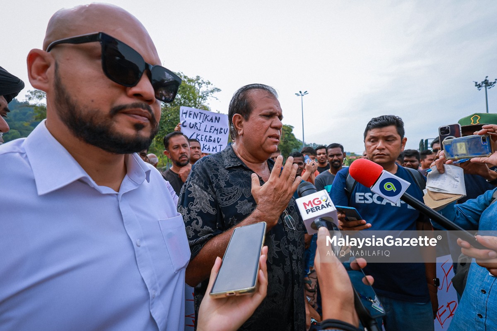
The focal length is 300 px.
What's the depth of the shirt chest pocket in this frame?
Answer: Roughly 55.5 cm.
What's the depth of the black smartphone at pixel x=240, y=261 in this frame?
Answer: Roughly 46.1 cm.
Give me the direct distance from the shirt chest pocket at pixel x=176, y=241 to the black smartphone at pixel x=240, y=261.
Answer: Roughly 15.4 cm.
